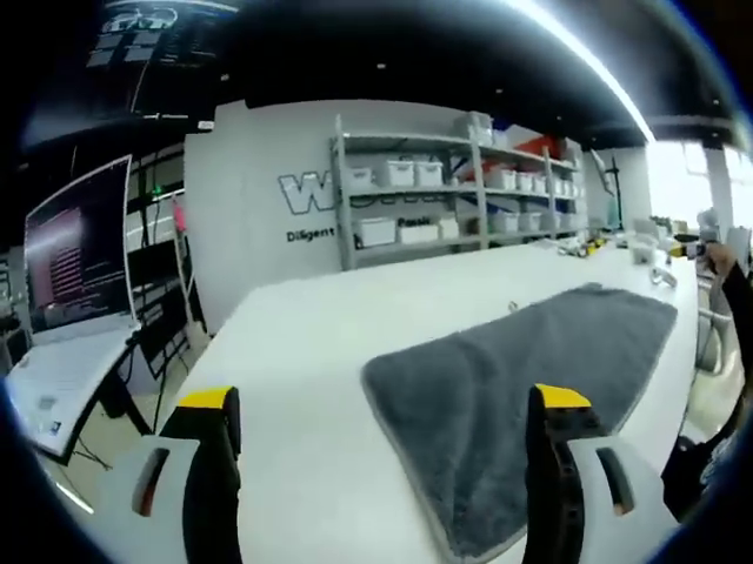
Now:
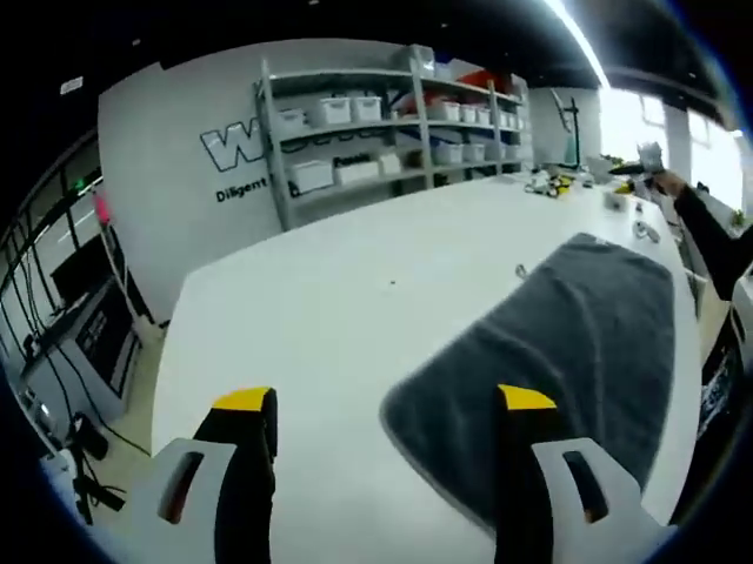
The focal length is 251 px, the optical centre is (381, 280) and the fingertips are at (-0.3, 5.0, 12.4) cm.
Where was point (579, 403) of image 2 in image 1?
[511, 399]
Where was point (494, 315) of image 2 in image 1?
[473, 329]
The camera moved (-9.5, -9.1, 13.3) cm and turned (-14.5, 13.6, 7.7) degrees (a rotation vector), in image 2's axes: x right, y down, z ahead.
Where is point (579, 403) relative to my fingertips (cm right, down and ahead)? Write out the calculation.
Same point in image 1: (511, 399)
Lens distortion: too large to triangulate
Depth by eye ~ 17.5 cm
Right of the camera ~ 20.7 cm
Down from the camera ~ 12.8 cm
From the fingertips = (right, down, depth) - fingertips = (20.7, 12.8, 17.5) - (-0.3, 5.0, 12.4) = (21.0, 7.8, 5.1) cm
Between the fingers? no
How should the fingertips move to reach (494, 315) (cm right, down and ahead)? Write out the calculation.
Same point in image 1: (473, 329)
Lens distortion: small
Without the rotation = (473, 329) rotated by (14.5, -13.6, -7.7) degrees = (410, 256)
Parallax in x = 410 - 494 = -84 px
Pixels from centre = 410 - 381 = 29 px
Depth = (focal length * move right - pixels from centre * move ahead) / parallax = (251 * (-9.5) - 29 * 13.3) / (-84) = (-2384.5 - 385.7) / (-84) = -2770.2 / (-84) = 33.0 cm
Right of the camera ~ 16.2 cm
Down from the camera ~ 5.0 cm
From the fingertips = (right, down, depth) - fingertips = (16.2, 5.0, 33.0) - (-0.3, 5.0, 12.4) = (16.5, 0.0, 20.6) cm
Between the fingers? no
